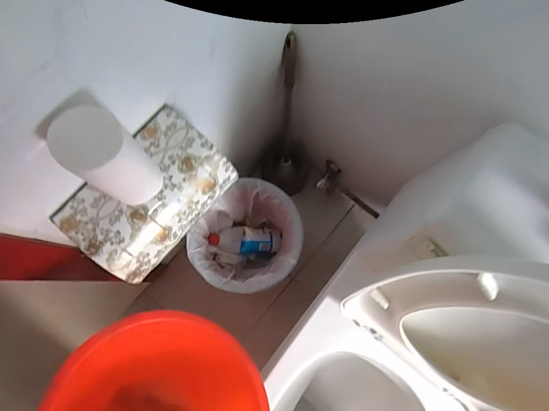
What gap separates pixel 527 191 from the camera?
0.445 metres

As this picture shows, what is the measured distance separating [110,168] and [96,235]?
0.140 meters

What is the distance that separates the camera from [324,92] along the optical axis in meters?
1.050

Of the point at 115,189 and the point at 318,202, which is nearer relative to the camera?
the point at 115,189

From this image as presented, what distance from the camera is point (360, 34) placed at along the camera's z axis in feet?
3.189

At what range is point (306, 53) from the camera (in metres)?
1.019

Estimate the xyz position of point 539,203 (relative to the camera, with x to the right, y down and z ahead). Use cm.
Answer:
(31.8, -0.3, 44.0)

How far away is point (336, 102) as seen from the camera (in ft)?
3.448

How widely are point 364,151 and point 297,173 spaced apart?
20.1cm

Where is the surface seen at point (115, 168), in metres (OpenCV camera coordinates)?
(-0.149, -0.035, 0.343)

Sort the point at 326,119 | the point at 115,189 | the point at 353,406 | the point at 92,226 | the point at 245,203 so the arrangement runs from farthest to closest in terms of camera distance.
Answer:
the point at 326,119, the point at 245,203, the point at 353,406, the point at 92,226, the point at 115,189

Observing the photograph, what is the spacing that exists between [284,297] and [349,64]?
0.680 m

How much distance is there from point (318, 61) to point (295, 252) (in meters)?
0.549

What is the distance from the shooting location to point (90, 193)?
44.9 cm

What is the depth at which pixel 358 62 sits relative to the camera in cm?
100.0

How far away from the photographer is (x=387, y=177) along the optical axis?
3.270ft

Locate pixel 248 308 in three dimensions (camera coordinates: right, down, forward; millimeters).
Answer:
(-74, 292, 1032)

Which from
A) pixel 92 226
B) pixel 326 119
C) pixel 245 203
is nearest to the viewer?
pixel 92 226

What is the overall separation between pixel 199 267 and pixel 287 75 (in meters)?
0.452

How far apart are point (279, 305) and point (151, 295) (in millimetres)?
367

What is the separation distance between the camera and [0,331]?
1.041 m

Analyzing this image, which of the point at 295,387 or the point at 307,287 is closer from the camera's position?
the point at 295,387

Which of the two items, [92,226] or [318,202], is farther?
[318,202]
